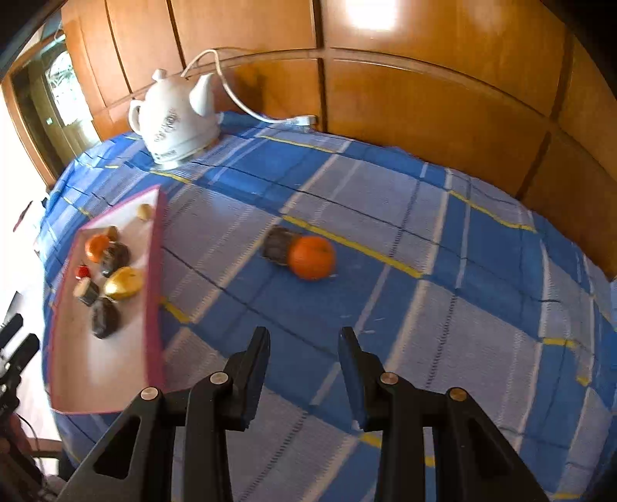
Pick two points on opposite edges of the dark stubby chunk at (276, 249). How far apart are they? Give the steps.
Real size: about 3.3 cm
Edges: (272, 262), (285, 228)
Apparent size = sqrt((285 - 272)^2 + (262 - 228)^2) = 36 px
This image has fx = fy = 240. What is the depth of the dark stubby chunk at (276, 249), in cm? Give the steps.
Depth = focal length * real size / apparent size = 240 * 3.3 / 36 = 22.0 cm
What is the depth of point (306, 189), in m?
0.290
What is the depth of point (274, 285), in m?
0.220
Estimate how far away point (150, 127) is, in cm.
29.8
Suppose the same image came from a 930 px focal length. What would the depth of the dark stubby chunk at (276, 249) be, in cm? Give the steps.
Depth = focal length * real size / apparent size = 930 * 3.3 / 36 = 85.2 cm
